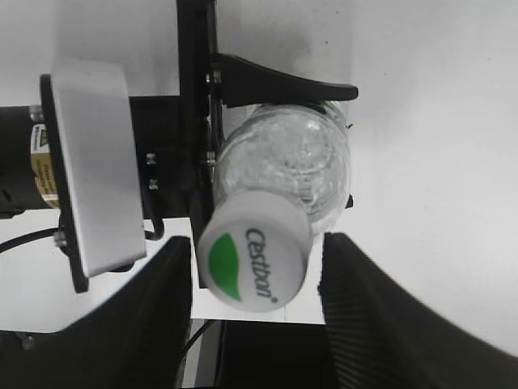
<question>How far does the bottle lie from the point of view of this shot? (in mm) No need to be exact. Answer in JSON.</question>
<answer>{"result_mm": 157}</answer>
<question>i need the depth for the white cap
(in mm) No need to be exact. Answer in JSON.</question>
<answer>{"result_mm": 105}</answer>
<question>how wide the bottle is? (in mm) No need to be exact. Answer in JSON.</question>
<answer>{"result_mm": 55}</answer>
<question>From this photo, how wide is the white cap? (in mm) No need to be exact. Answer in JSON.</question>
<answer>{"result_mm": 30}</answer>
